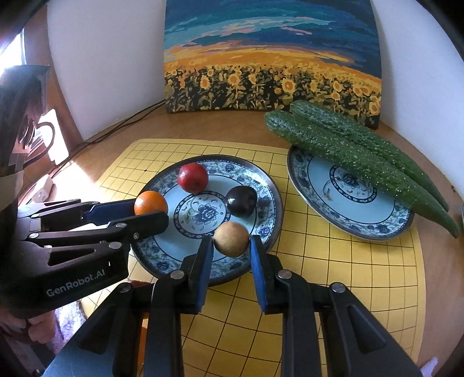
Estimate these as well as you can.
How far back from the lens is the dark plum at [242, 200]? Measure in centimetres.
Approximately 14.8cm.
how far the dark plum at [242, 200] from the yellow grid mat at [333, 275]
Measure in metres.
My estimate is 0.102m.
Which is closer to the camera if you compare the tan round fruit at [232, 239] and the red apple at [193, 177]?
It's the tan round fruit.
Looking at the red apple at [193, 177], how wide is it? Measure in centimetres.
roughly 3.1cm
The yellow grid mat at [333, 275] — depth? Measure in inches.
Its depth is about 4.7in.
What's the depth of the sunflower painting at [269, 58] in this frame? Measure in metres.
0.270m from the camera.
